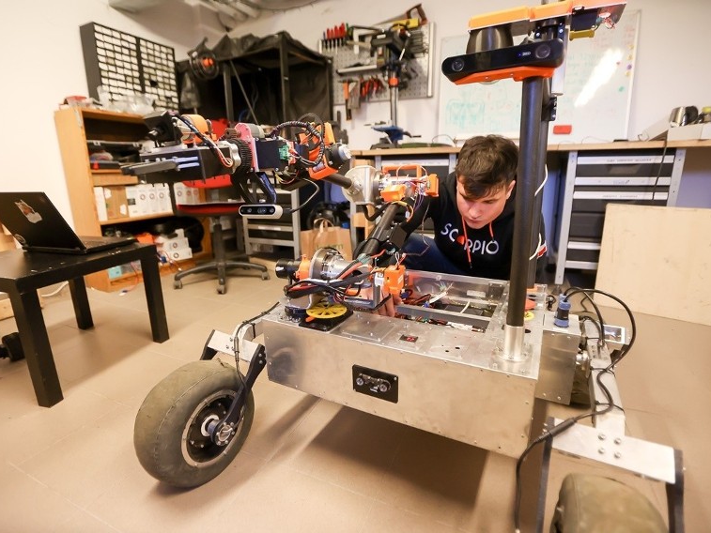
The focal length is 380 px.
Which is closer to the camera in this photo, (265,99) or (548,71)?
(548,71)

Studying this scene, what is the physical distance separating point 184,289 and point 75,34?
1875mm

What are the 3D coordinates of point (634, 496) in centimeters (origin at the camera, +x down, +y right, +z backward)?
(34, 42, -58)

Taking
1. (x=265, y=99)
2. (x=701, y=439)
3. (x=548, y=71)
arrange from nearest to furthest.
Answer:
1. (x=548, y=71)
2. (x=701, y=439)
3. (x=265, y=99)

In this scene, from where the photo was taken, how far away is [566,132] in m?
2.73

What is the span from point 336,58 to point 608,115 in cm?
215

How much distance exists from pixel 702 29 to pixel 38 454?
3926 mm

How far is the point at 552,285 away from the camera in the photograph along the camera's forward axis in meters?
2.36

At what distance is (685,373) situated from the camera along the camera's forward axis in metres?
1.48

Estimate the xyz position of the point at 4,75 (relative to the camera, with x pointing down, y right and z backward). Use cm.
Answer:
(-112, -207, -222)

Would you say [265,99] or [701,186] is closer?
[701,186]

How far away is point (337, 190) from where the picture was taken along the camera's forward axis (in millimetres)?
3635

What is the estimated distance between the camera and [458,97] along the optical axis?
2.98 metres

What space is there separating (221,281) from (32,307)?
125 cm

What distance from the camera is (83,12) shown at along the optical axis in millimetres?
2595

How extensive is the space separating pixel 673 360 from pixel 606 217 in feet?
2.81

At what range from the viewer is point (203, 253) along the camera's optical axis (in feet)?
10.8

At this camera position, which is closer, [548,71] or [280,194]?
[548,71]

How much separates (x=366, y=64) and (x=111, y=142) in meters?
1.99

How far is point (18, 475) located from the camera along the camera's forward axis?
1.02m

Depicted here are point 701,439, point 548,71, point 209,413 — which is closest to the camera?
point 548,71

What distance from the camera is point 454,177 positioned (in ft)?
5.46

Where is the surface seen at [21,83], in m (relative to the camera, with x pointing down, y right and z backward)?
(-1.11, -2.03, -2.30)
